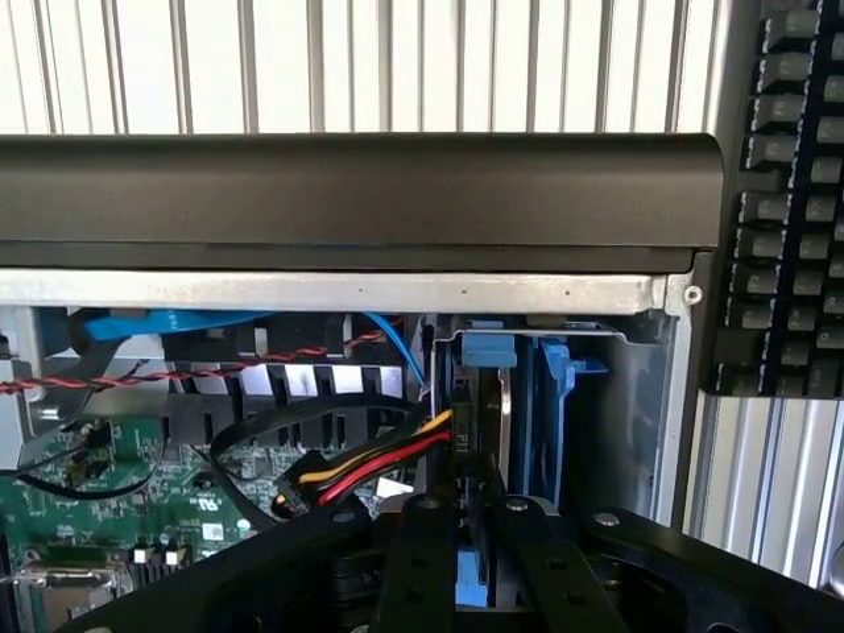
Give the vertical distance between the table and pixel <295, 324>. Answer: Around 111 millimetres.
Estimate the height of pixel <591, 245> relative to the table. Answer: Around 177 millimetres.
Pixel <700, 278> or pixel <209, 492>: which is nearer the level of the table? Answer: Pixel <209, 492>.
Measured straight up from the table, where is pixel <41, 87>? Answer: Around 0 millimetres.
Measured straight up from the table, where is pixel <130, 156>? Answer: Around 173 millimetres.
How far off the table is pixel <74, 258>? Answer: Around 174 millimetres.
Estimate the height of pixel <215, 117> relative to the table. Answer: Around 0 millimetres.
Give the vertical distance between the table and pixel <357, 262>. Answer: Around 175 millimetres.
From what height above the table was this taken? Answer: Around 318 millimetres.
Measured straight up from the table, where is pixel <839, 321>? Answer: Around 35 millimetres.
